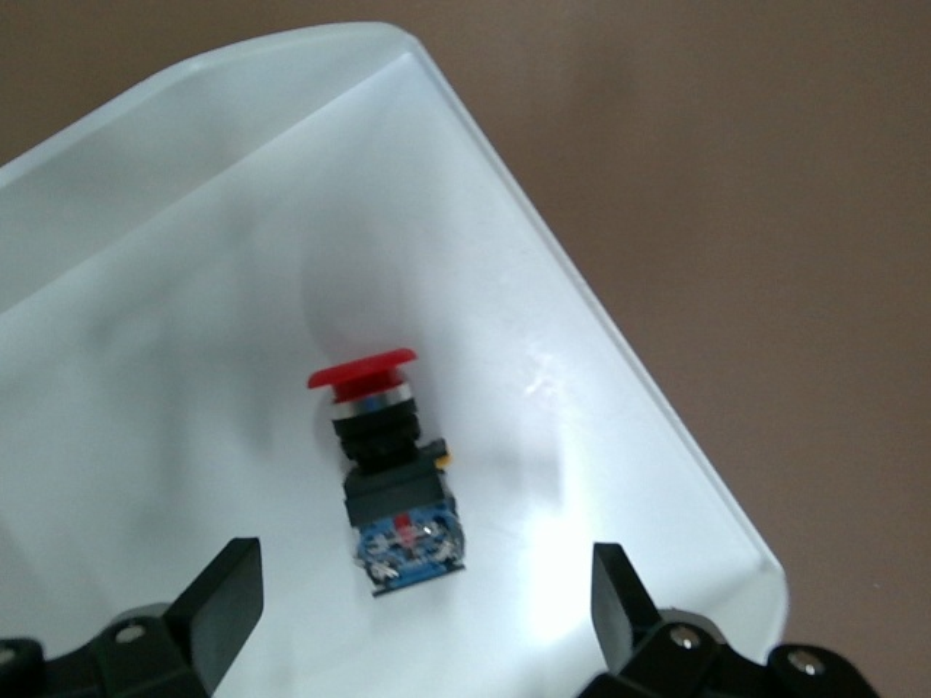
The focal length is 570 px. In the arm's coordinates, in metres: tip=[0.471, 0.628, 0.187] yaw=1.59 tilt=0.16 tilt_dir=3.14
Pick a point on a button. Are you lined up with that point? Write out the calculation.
Button: at (387, 466)
Going straight down, the gripper lands at: (437, 523)
Error right in the image ≈ -0.018 m
Error up in the image ≈ 0.020 m
Image right, in the arm's axes = (cos(yaw), sin(yaw)) = (cos(1.59), sin(1.59)) = (-0.019, 1.000)
Image up, in the arm's axes = (-sin(yaw), cos(yaw)) = (-1.000, -0.019)
Move = error right × image right + error up × image up = -0.018 × (-0.019, 1.000) + 0.020 × (-1.000, -0.019) = (-0.020, -0.018) m
Target = tip + move = (0.471, 0.628) + (-0.020, -0.018) = (0.451, 0.610) m
Distance to move = √((-0.020)² + (-0.018)²) = 0.027 m
Lined up (within 0.02 m)? 0.027 ≥ 0.02, so no
